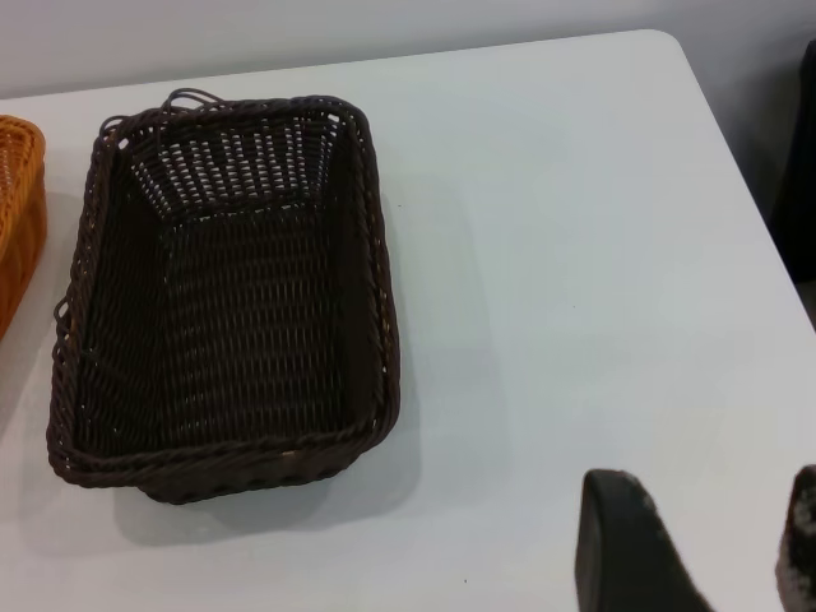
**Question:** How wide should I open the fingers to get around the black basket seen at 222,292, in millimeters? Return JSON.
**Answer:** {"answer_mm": 204}

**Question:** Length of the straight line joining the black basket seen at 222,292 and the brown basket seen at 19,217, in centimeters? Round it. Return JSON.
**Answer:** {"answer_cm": 15}

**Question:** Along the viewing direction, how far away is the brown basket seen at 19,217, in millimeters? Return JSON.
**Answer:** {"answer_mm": 563}

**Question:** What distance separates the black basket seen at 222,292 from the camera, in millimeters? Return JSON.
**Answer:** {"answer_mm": 585}

